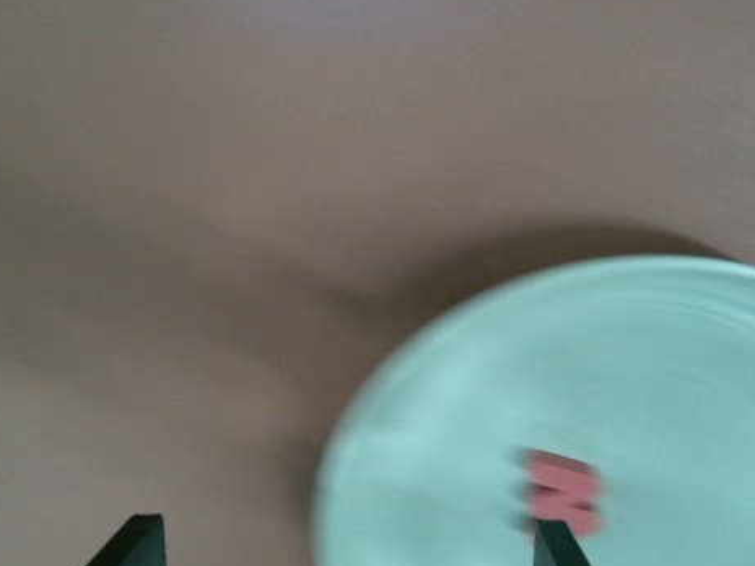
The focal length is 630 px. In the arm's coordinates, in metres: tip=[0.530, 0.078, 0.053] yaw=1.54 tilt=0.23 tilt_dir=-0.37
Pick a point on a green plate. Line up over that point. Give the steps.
Green plate: at (409, 449)
Spot straight below the gripper: (371, 446)
Gap right in the image ≈ 0.012 m
Gap up in the image ≈ -0.006 m
Image right, in the arm's axes = (cos(yaw), sin(yaw)) = (cos(1.54), sin(1.54)) = (0.031, 1.000)
Image up, in the arm's axes = (-sin(yaw), cos(yaw)) = (-1.000, 0.031)
Move = gap right × image right + gap up × image up = 0.012 × (0.031, 1.000) + (-0.006) × (-1.000, 0.031) = (0.006, 0.012) m
Goal = tip + move = (0.530, 0.078) + (0.006, 0.012) = (0.536, 0.090) m
Length of the move = √(0.006² + 0.012²) = 0.013 m
Lined up to begin with (within 0.02 m)? 0.013 < 0.02, so yes
